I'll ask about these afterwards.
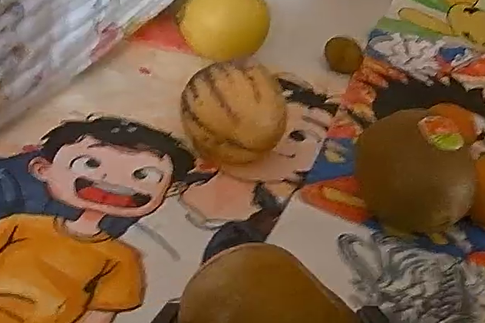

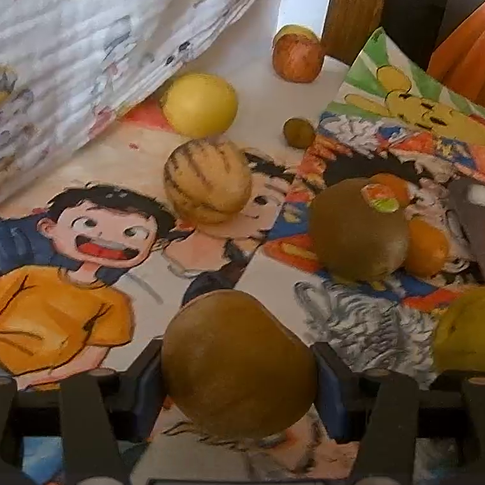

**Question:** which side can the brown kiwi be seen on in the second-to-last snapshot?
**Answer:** Right.

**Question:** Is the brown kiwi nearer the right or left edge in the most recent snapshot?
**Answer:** Right.

